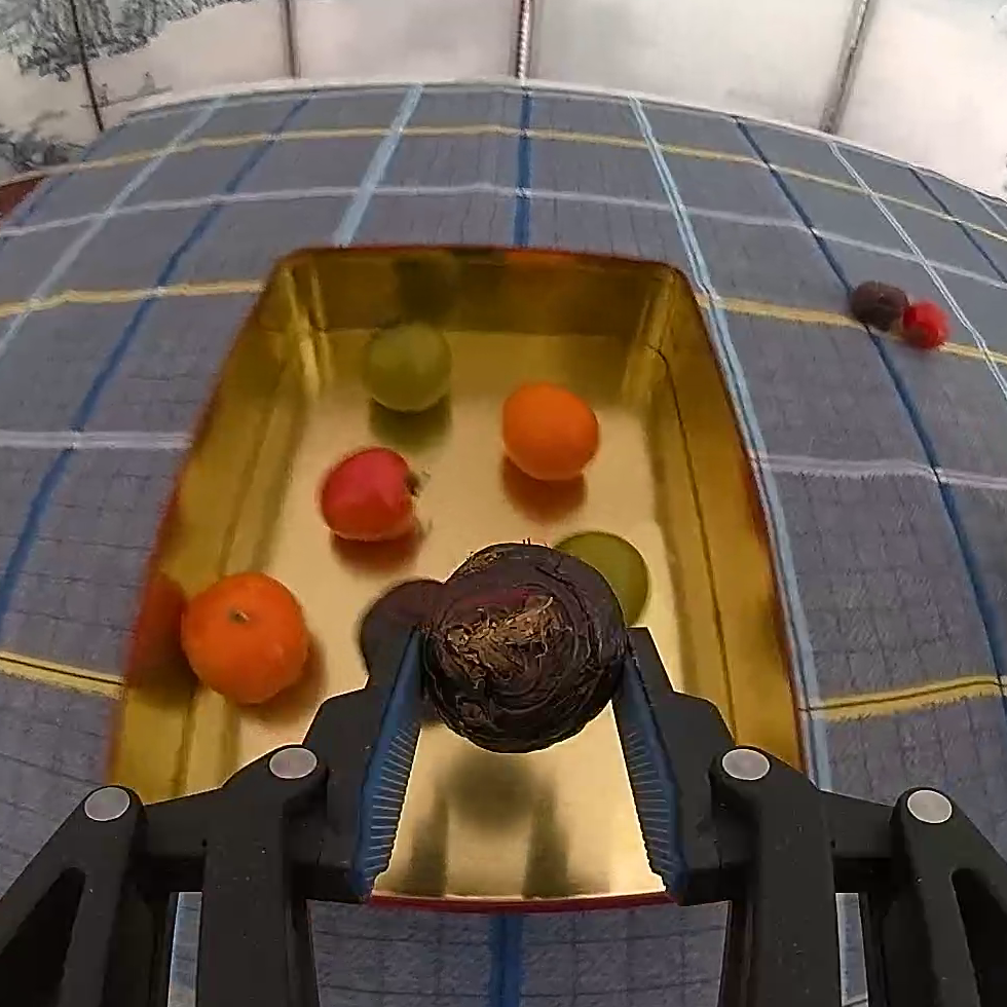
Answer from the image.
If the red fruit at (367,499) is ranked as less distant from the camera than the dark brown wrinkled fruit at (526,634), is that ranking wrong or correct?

wrong

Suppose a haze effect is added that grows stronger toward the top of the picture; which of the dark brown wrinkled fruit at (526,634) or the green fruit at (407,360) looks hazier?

the green fruit

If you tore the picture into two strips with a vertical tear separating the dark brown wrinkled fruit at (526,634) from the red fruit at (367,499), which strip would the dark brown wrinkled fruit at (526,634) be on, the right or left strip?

right

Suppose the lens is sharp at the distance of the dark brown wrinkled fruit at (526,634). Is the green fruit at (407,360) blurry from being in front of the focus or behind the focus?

behind the focus

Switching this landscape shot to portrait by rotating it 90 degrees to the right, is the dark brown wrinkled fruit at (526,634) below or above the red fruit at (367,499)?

below

